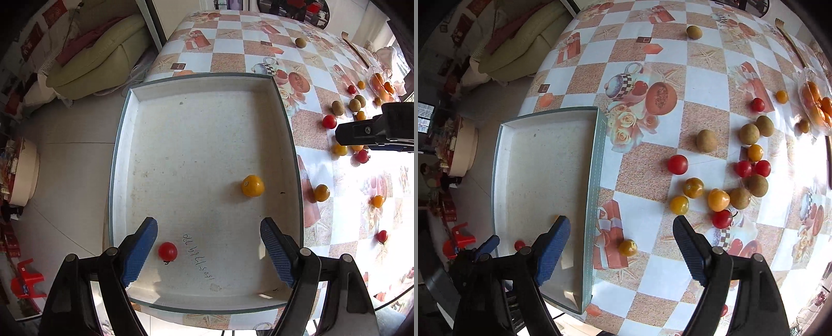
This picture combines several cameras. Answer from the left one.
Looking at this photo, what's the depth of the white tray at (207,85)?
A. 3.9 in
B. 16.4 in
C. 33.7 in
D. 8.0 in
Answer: D. 8.0 in
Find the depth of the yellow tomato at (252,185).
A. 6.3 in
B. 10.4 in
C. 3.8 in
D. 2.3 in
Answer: A. 6.3 in
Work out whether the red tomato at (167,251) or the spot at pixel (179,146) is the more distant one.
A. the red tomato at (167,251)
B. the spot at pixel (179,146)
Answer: B. the spot at pixel (179,146)
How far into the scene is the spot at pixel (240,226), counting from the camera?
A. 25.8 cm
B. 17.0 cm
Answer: B. 17.0 cm
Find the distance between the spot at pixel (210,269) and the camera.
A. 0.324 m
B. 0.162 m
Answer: B. 0.162 m
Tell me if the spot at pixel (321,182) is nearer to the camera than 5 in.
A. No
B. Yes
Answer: A. No
